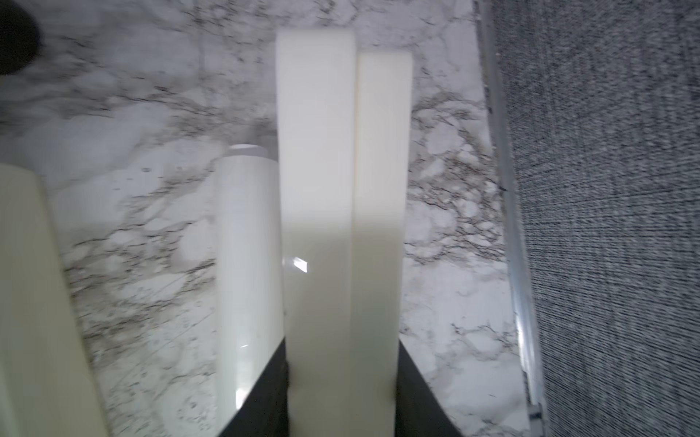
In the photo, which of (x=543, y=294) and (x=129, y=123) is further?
(x=543, y=294)

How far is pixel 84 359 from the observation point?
253 millimetres

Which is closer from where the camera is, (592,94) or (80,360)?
(80,360)

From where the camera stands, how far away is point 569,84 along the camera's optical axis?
0.320m

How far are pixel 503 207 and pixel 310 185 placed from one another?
14.80 inches

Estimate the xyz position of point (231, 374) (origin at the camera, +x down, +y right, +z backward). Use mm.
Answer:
(136, -100, -222)

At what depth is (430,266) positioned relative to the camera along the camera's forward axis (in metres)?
0.324

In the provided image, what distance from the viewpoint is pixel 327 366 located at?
74mm

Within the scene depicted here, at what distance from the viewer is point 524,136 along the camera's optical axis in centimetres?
38.0

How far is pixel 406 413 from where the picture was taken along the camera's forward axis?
0.070 metres

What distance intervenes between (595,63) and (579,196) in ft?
0.489

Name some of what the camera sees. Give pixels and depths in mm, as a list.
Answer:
- rail (504, 189): 360 mm

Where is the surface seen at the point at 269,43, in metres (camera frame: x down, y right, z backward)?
(-0.209, -0.096, -0.323)

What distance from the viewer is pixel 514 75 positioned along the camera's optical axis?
1.279 feet

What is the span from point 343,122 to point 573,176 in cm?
39.8

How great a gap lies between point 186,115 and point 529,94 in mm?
481

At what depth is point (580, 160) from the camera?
0.313m
